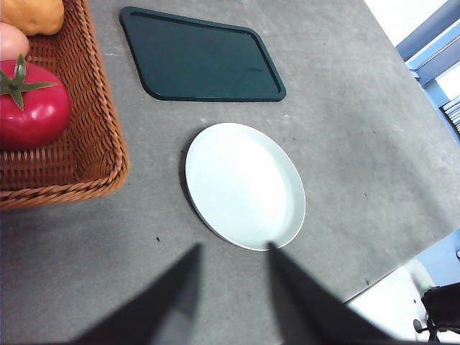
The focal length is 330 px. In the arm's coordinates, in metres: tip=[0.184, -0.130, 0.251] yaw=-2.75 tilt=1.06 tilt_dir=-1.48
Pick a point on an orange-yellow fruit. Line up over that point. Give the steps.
Orange-yellow fruit: pixel (32, 13)
Going straight down, the gripper lands at: (114, 344)
Error right in the picture ~ -0.160 m
Error up in the picture ~ 0.289 m
Picture right, in the arm's axes = (cos(yaw), sin(yaw)) = (cos(-2.75), sin(-2.75)) = (-0.924, -0.382)
Picture up, in the arm's axes = (-sin(yaw), cos(yaw)) = (0.382, -0.924)
Move = error right * picture right + error up * picture up = -0.160 * (-0.924, -0.382) + 0.289 * (0.382, -0.924) = (0.258, -0.206) m
Target = tip + move = (0.184, -0.130) + (0.258, -0.206) = (0.442, -0.336) m
Length of the move = sqrt(0.258**2 + (-0.206)**2) = 0.330 m
Already lined up (within 0.02 m)? 0.330 >= 0.02, so no
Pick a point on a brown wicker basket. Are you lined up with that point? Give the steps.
Brown wicker basket: pixel (97, 122)
Going straight down, the gripper lands at: (114, 344)
Error right in the picture ~ -0.067 m
Error up in the picture ~ 0.183 m
Picture right, in the arm's axes = (cos(yaw), sin(yaw)) = (cos(-2.75), sin(-2.75)) = (-0.924, -0.382)
Picture up, in the arm's axes = (-sin(yaw), cos(yaw)) = (0.382, -0.924)
Move = error right * picture right + error up * picture up = -0.067 * (-0.924, -0.382) + 0.183 * (0.382, -0.924) = (0.132, -0.143) m
Target = tip + move = (0.184, -0.130) + (0.132, -0.143) = (0.316, -0.273) m
Length of the move = sqrt(0.132**2 + (-0.143)**2) = 0.195 m
Lined up (within 0.02 m)? 0.195 >= 0.02, so no
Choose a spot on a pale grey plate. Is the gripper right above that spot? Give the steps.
Pale grey plate: pixel (244, 183)
Going straight down, the gripper lands at: (114, 344)
Error right in the picture ~ 0.128 m
Error up in the picture ~ 0.203 m
Picture right, in the arm's axes = (cos(yaw), sin(yaw)) = (cos(-2.75), sin(-2.75)) = (-0.924, -0.382)
Picture up, in the arm's axes = (-sin(yaw), cos(yaw)) = (0.382, -0.924)
Move = error right * picture right + error up * picture up = 0.128 * (-0.924, -0.382) + 0.203 * (0.382, -0.924) = (-0.041, -0.236) m
Target = tip + move = (0.184, -0.130) + (-0.041, -0.236) = (0.143, -0.366) m
Length of the move = sqrt((-0.041)**2 + (-0.236)**2) = 0.240 m
Lined up (within 0.02 m)? 0.240 >= 0.02, so no
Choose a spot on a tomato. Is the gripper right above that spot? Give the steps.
Tomato: pixel (32, 108)
Going straight down, the gripper lands at: (114, 344)
Error right in the picture ~ -0.116 m
Error up in the picture ~ 0.158 m
Picture right, in the arm's axes = (cos(yaw), sin(yaw)) = (cos(-2.75), sin(-2.75)) = (-0.924, -0.382)
Picture up, in the arm's axes = (-sin(yaw), cos(yaw)) = (0.382, -0.924)
Move = error right * picture right + error up * picture up = -0.116 * (-0.924, -0.382) + 0.158 * (0.382, -0.924) = (0.168, -0.102) m
Target = tip + move = (0.184, -0.130) + (0.168, -0.102) = (0.352, -0.232) m
Length of the move = sqrt(0.168**2 + (-0.102)**2) = 0.197 m
Lined up (within 0.02 m)? 0.197 >= 0.02, so no
